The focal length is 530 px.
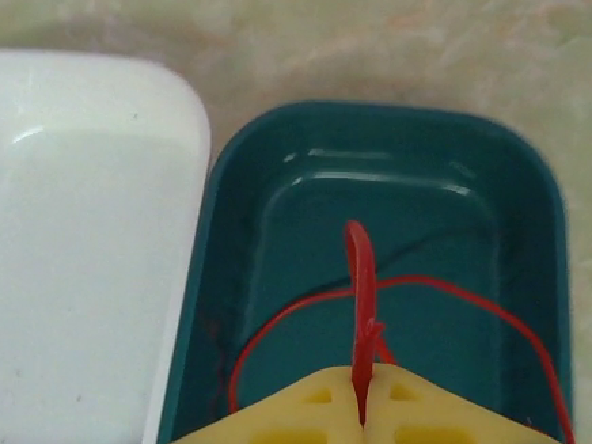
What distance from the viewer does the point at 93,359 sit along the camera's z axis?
29.8 centimetres

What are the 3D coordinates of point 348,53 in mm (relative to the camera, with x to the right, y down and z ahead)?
(34, -108, 332)

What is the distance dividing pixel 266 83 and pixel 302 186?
76mm

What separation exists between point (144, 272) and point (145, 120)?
8.8 centimetres

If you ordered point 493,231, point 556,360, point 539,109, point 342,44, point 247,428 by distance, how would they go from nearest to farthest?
1. point 247,428
2. point 556,360
3. point 493,231
4. point 539,109
5. point 342,44

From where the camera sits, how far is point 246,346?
0.287 metres

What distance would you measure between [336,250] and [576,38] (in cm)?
20.9

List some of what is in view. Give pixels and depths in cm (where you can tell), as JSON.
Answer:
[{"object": "red cable", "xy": [359, 269]}, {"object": "teal tray", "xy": [382, 120], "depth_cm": 25.2}]

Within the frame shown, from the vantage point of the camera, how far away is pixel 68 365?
29.9 cm

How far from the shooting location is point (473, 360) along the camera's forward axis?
273 mm

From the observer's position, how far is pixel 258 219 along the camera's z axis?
0.983ft

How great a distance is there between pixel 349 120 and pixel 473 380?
0.486 feet

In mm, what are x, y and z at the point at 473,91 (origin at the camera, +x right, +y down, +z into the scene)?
(110, -81, 316)

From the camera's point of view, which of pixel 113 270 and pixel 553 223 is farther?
pixel 113 270

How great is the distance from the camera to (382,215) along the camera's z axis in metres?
0.298

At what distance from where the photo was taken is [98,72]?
28.2 centimetres

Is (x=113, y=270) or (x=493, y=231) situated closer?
(x=493, y=231)

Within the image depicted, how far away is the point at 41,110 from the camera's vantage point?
0.318m
